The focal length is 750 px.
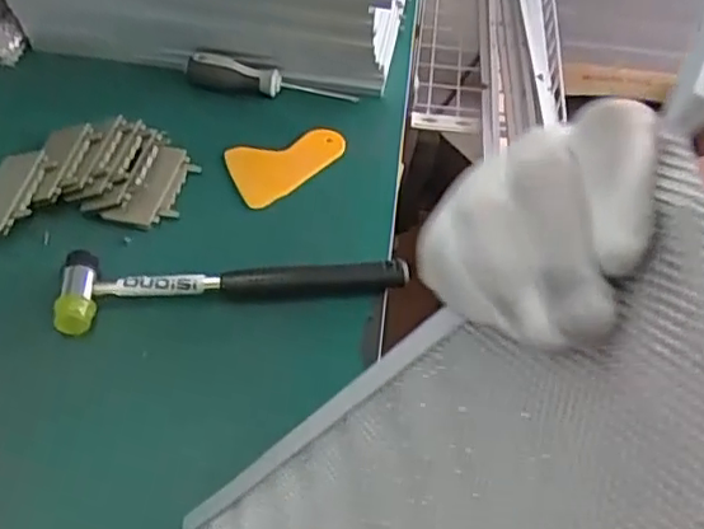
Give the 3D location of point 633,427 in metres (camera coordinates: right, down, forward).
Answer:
(0.086, 0.050, 0.231)

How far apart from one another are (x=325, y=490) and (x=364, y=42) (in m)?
0.42

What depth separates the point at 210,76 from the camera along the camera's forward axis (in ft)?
2.21

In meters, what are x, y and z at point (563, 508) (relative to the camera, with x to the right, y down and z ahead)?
(0.069, 0.080, 0.247)

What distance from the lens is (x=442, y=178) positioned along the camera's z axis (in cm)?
133.3

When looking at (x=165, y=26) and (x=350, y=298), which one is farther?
(x=165, y=26)

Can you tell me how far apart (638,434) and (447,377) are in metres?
0.07

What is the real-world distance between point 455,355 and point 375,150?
0.41 m

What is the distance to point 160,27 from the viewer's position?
670 mm

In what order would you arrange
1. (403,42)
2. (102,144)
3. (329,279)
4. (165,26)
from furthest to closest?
(403,42) > (165,26) > (102,144) > (329,279)

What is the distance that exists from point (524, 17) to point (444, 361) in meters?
0.95

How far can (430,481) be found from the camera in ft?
0.94

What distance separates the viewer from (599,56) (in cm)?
170.9

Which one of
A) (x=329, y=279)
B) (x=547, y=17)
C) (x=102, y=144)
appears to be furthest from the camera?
(x=547, y=17)

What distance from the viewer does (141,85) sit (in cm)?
69.6

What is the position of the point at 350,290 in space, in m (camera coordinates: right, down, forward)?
(-0.001, 0.019, 0.541)

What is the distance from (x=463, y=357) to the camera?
0.911ft

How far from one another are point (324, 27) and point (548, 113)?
1.400 ft

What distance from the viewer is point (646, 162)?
0.713 feet

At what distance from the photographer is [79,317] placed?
508 millimetres

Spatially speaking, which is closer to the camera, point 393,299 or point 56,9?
point 393,299

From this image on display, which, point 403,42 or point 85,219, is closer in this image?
point 85,219
